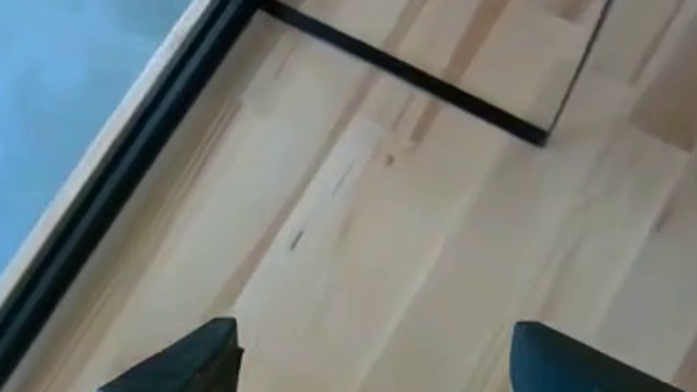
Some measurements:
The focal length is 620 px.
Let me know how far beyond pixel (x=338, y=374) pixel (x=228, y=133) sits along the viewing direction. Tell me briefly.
54 millimetres farther.
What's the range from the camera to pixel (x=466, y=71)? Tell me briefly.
It's roughly 378 millimetres from the lens.
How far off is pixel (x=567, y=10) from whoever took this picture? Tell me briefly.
The depth is 382 millimetres.
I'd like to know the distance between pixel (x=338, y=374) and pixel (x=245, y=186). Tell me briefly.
Straight line: 125 millimetres.
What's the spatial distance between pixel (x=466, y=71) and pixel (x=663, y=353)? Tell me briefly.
It comes to 192 millimetres.
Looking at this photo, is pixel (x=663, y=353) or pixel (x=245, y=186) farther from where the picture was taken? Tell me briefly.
The more distant is pixel (x=245, y=186).
